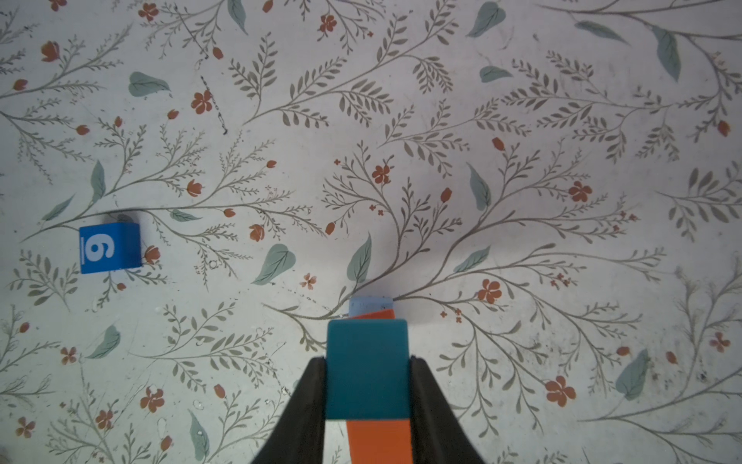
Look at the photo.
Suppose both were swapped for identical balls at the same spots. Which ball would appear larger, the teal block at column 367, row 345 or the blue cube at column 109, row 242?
the teal block
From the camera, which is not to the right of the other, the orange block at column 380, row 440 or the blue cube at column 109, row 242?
the blue cube
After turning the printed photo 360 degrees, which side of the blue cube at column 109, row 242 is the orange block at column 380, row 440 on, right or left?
right
